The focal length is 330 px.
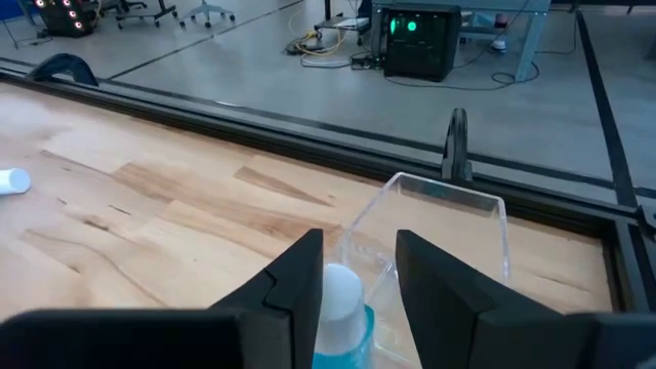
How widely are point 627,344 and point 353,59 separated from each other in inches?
123.91

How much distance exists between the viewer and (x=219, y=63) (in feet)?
10.418

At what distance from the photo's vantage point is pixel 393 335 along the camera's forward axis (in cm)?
18.9

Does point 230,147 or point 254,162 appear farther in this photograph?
point 230,147

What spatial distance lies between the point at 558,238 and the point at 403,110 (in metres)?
2.107

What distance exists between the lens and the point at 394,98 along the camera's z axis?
7.803 ft

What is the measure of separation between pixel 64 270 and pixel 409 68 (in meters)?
2.742

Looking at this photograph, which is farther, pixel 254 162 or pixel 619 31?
pixel 619 31

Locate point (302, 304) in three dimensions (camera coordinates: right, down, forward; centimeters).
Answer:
(-0.5, 2.4, 6.7)

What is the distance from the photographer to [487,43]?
3.025 metres

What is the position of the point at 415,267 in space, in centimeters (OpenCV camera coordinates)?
(2.3, 2.1, 8.6)

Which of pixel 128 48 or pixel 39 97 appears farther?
pixel 128 48

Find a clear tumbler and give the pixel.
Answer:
(450, 221)

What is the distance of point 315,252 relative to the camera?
86 millimetres

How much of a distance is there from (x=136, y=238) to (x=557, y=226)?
1.046ft

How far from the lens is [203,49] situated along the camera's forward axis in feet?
11.465

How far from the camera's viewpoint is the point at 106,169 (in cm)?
33.4

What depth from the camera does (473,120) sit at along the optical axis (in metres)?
2.066
